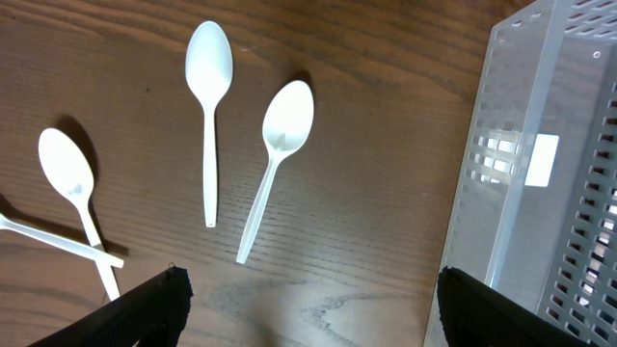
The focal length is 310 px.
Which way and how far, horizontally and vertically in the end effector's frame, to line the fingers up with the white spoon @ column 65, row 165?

201 mm left, 33 mm down.

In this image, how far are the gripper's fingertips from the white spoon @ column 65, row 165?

Approximately 259 mm.

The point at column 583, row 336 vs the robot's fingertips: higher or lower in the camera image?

Lower.

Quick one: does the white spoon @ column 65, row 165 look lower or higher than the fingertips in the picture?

Higher.

